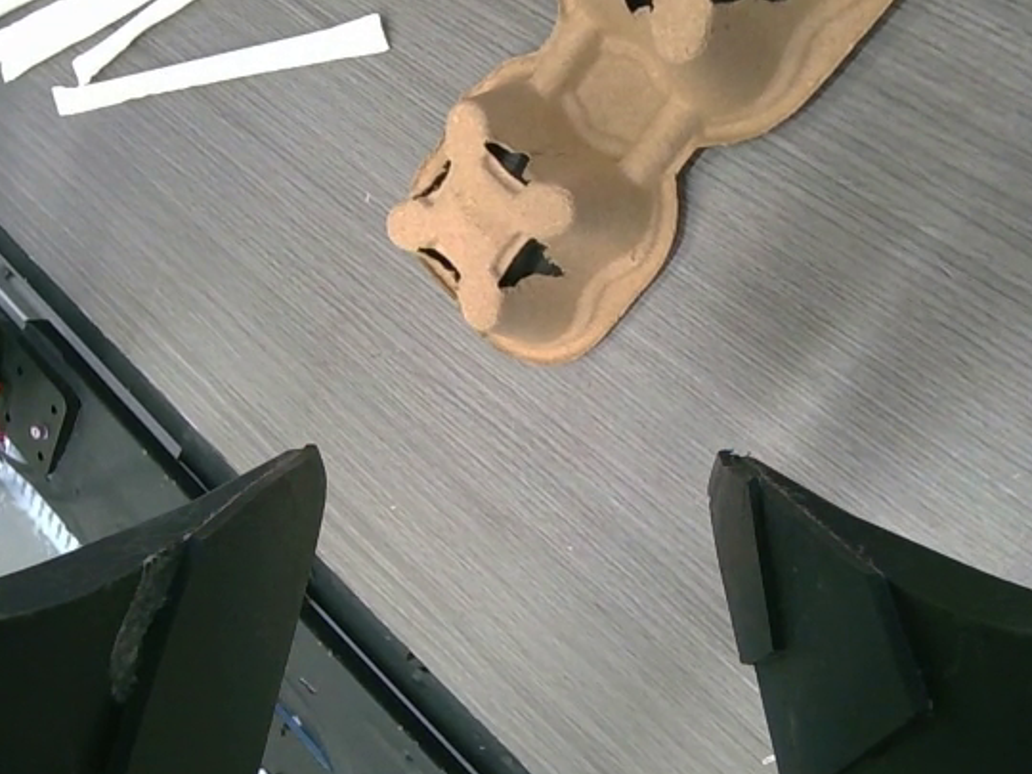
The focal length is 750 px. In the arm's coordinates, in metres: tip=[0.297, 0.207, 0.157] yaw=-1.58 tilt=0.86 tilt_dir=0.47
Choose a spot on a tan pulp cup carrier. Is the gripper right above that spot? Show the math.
Tan pulp cup carrier: at (694, 37)
Going straight down, the gripper lands at: (707, 383)
Error right in the picture ≈ 0.008 m
Error up in the picture ≈ 0.104 m
Picture right, in the arm's axes = (cos(yaw), sin(yaw)) = (cos(-1.58), sin(-1.58)) = (-0.009, -1.000)
Picture up, in the arm's axes = (-sin(yaw), cos(yaw)) = (1.000, -0.009)
Move = error right × picture right + error up × picture up = 0.008 × (-0.009, -1.000) + 0.104 × (1.000, -0.009) = (0.104, -0.009) m
New position = tip + move = (0.297, 0.207) + (0.104, -0.009) = (0.401, 0.198) m
Distance to move = √(0.104² + (-0.009)²) = 0.104 m
Lined up (within 0.02 m)? 0.104 ≥ 0.02, so no
